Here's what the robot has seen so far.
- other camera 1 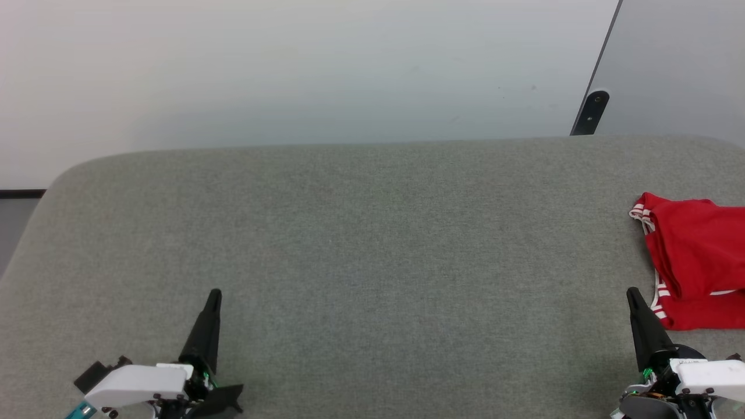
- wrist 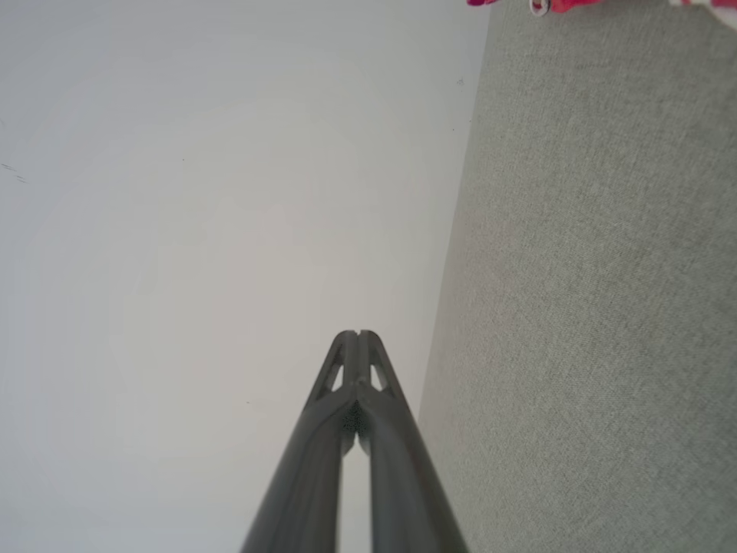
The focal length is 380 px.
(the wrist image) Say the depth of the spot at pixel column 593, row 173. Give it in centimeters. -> approx. 17.6 cm
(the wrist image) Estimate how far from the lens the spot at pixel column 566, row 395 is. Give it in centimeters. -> approx. 19.7 cm
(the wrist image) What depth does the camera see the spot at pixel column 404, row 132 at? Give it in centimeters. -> approx. 52.1 cm
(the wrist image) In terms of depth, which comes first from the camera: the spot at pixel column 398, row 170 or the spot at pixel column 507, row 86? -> the spot at pixel column 507, row 86
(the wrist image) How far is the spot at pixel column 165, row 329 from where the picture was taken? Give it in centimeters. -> approx. 58.0 cm
